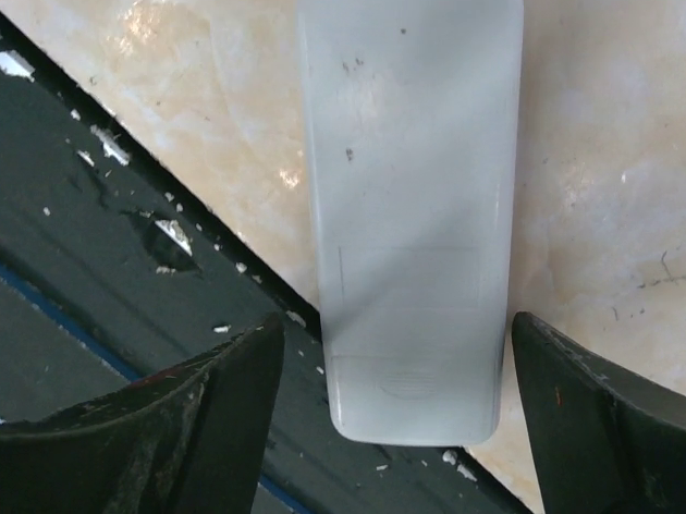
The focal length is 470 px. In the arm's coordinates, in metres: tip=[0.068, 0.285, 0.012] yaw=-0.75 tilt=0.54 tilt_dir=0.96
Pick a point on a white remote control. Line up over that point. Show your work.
White remote control: pixel (408, 52)
Spot straight below the gripper: (398, 321)
Offset right in the image ≈ 0.004 m
Offset up in the image ≈ 0.078 m
Image right, in the arm's axes = (cos(yaw), sin(yaw)) = (cos(-0.75), sin(-0.75)) = (0.732, -0.682)
Image up, in the arm's axes = (-sin(yaw), cos(yaw)) = (0.682, 0.732)
Move = offset right × image right + offset up × image up = 0.004 × (0.732, -0.682) + 0.078 × (0.682, 0.732) = (0.056, 0.054) m
Goal = tip + move = (0.068, 0.285) + (0.056, 0.054) = (0.124, 0.339) m
Length of the move = √(0.056² + 0.054²) = 0.078 m
Already lined up (within 0.02 m)? 0.078 ≥ 0.02, so no
